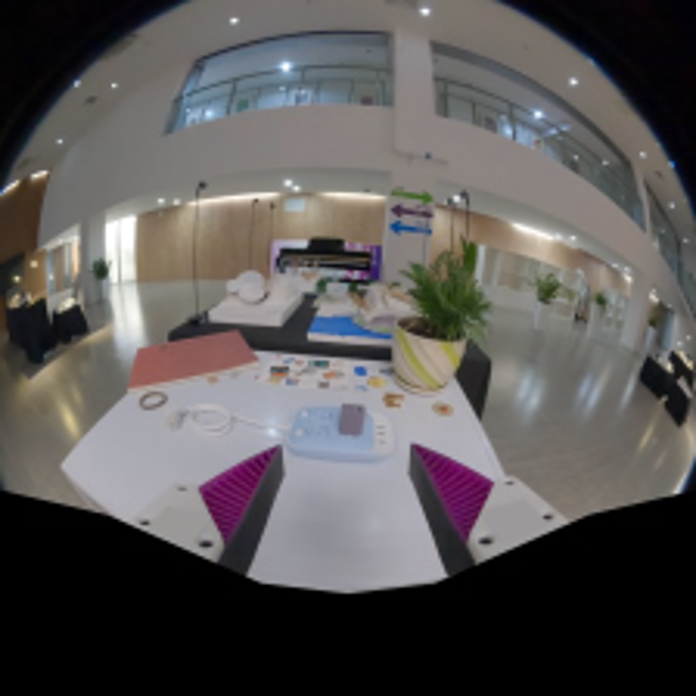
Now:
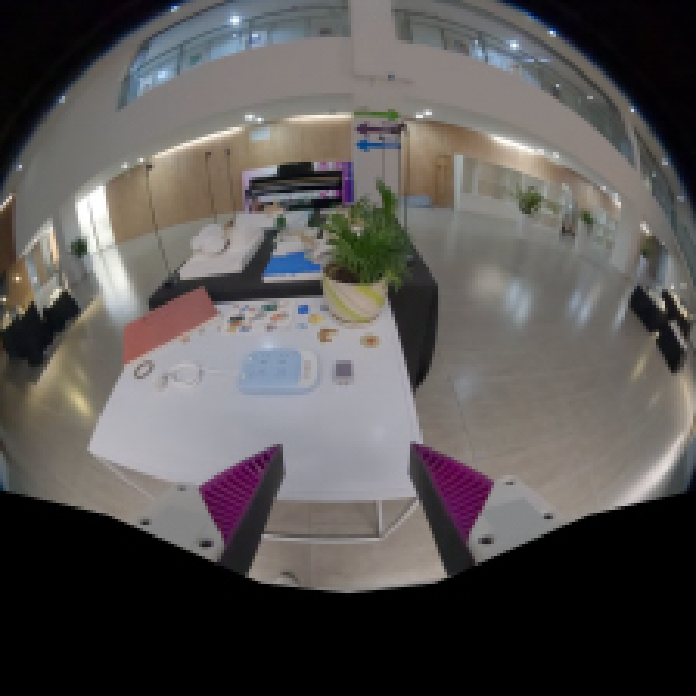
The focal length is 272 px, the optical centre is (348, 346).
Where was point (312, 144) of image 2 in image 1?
[342, 223]
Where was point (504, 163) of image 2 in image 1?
[524, 252]
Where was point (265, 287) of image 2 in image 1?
[310, 345]
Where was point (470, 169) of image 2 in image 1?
[492, 259]
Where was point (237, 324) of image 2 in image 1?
[281, 375]
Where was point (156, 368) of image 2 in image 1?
[171, 402]
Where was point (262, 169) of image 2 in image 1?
[293, 241]
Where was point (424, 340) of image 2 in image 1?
hidden
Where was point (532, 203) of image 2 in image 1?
[551, 290]
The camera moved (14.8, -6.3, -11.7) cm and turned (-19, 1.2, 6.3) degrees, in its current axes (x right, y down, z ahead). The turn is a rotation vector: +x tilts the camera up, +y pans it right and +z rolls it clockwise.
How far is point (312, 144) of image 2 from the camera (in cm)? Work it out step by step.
Same point in image 1: (342, 223)
Lens distortion: too large to triangulate
Depth ≈ 429.3 cm
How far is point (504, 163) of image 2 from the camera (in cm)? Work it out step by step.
Same point in image 1: (524, 252)
Lens distortion: too large to triangulate
Depth ≈ 419.6 cm
